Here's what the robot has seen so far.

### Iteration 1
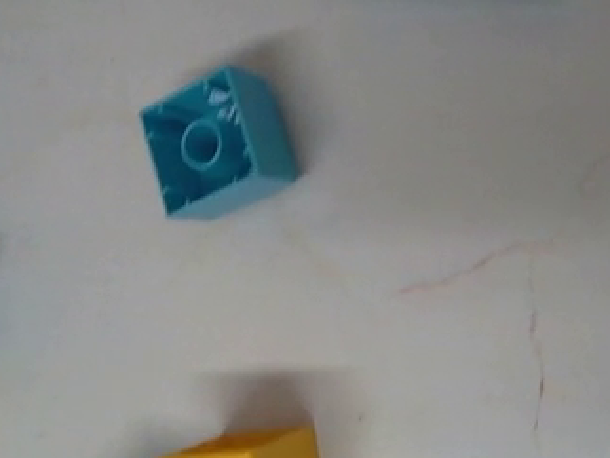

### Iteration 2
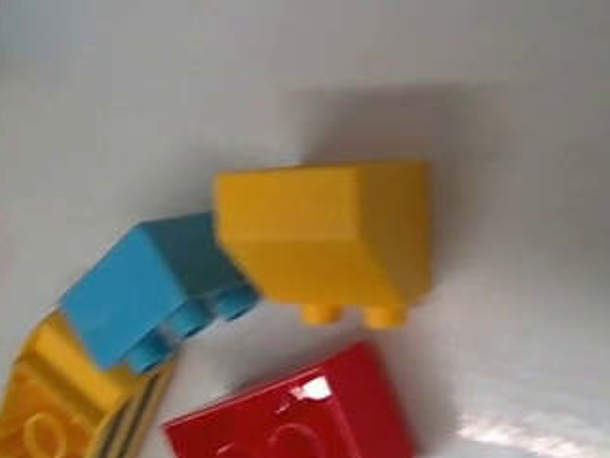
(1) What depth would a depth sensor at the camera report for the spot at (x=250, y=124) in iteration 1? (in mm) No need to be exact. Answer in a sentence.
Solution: It's roughly 198 mm from the lens.
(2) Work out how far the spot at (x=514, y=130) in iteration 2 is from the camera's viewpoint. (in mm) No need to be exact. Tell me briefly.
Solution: About 145 mm from the camera.
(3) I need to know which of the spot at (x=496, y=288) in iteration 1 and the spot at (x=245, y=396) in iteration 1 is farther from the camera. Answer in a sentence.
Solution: The farther one is the spot at (x=245, y=396) in iteration 1.
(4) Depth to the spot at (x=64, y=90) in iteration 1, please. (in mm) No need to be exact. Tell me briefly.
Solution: Depth: 260 mm.
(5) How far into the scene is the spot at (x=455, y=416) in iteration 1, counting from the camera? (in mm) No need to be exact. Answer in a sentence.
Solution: It's roughly 189 mm from the lens.
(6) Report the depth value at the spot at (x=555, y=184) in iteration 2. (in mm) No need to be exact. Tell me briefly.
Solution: Maybe 142 mm.
